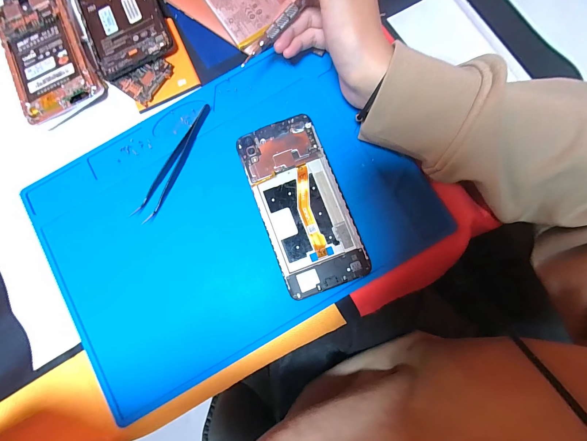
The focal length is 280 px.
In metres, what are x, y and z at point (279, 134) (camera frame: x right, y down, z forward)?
(-0.012, -0.076, 0.243)

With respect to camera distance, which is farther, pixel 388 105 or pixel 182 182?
pixel 182 182

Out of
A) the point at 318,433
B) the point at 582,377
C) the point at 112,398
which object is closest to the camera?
the point at 582,377

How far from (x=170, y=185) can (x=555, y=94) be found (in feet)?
1.050

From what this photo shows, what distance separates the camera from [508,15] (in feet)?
0.861

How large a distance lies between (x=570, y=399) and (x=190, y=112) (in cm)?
35.9

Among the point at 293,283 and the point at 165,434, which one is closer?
the point at 293,283

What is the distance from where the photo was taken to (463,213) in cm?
22.7

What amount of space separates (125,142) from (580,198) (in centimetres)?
37.3

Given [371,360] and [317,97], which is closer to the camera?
[317,97]

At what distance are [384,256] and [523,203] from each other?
113 millimetres

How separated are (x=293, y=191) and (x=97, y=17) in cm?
25.6

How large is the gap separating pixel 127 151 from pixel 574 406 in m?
0.388

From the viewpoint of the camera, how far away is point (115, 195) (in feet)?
0.839

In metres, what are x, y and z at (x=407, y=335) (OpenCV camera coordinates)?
(0.160, 0.161, 0.387)

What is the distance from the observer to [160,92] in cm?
25.9

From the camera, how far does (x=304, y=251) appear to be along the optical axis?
0.233 m

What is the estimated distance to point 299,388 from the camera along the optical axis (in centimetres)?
40.8

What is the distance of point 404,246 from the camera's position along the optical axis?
231 millimetres

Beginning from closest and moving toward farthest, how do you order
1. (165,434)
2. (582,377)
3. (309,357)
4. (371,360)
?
(582,377)
(371,360)
(309,357)
(165,434)

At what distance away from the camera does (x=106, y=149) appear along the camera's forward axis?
258mm

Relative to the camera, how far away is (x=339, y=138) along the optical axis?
24.8cm

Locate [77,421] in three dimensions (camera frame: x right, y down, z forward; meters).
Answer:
(-0.175, 0.163, 0.223)
